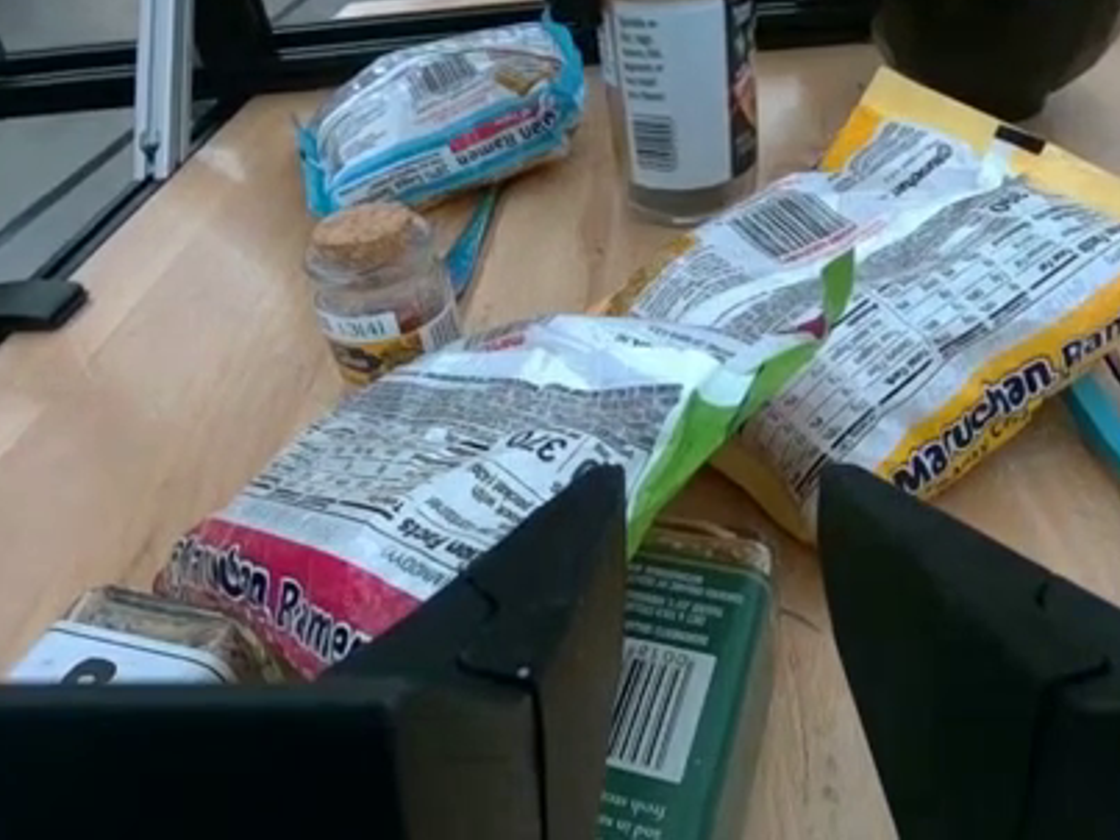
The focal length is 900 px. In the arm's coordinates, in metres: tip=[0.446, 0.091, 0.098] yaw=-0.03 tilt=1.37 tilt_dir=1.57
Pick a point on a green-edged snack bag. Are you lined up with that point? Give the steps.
Green-edged snack bag: pixel (493, 465)
Spot straight below the gripper: (748, 765)
Gap right in the image ≈ -0.038 m
Gap up in the image ≈ 0.040 m
Image right, in the arm's axes = (cos(yaw), sin(yaw)) = (cos(-0.03), sin(-0.03)) = (1.000, -0.030)
Image up, in the arm's axes = (-sin(yaw), cos(yaw)) = (0.030, 1.000)
Move = gap right · image right + gap up · image up = -0.038 · (1.000, -0.030) + 0.040 · (0.030, 1.000) = (-0.037, 0.041) m
Goal = tip + move = (0.446, 0.091) + (-0.037, 0.041) = (0.409, 0.132) m
Distance to move = √((-0.037)² + 0.041²) = 0.055 m
Lined up (within 0.02 m)? 0.055 ≥ 0.02, so no
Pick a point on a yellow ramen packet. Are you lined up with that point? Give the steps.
Yellow ramen packet: pixel (990, 312)
Spot straight below the gripper: (748, 765)
Gap right in the image ≈ 0.071 m
Gap up in the image ≈ 0.105 m
Image right, in the arm's axes = (cos(yaw), sin(yaw)) = (cos(-0.03), sin(-0.03)) = (1.000, -0.030)
Image up, in the arm's axes = (-sin(yaw), cos(yaw)) = (0.030, 1.000)
Move = gap right · image right + gap up · image up = 0.071 · (1.000, -0.030) + 0.105 · (0.030, 1.000) = (0.074, 0.103) m
Goal = tip + move = (0.446, 0.091) + (0.074, 0.103) = (0.520, 0.194) m
Distance to move = √(0.074² + 0.103²) = 0.127 m
Lined up (within 0.02 m)? 0.127 ≥ 0.02, so no
